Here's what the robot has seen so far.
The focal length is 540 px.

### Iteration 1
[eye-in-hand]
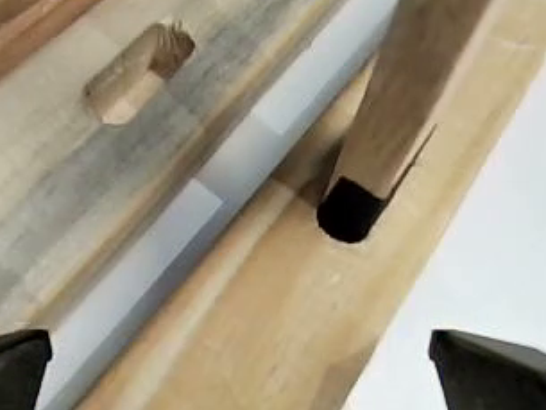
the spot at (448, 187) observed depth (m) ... 0.127
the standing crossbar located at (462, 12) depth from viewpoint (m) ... 0.071

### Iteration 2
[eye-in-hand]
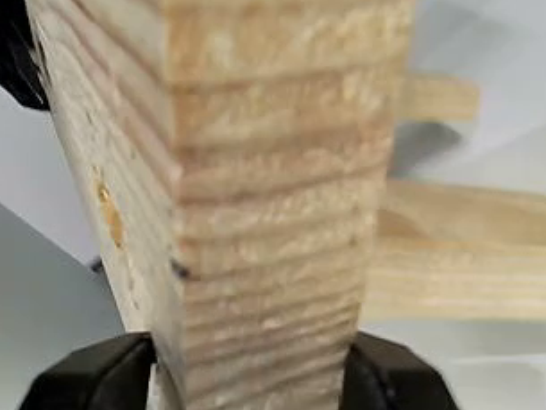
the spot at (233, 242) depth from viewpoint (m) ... 0.075
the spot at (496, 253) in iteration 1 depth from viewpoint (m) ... 0.140
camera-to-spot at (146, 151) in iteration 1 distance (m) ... 0.115
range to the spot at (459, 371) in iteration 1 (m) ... 0.088
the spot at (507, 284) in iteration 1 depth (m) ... 0.136
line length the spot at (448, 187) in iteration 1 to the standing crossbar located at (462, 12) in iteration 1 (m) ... 0.061
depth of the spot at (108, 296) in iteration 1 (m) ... 0.114
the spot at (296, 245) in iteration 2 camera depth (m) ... 0.078
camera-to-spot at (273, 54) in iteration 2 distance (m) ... 0.068
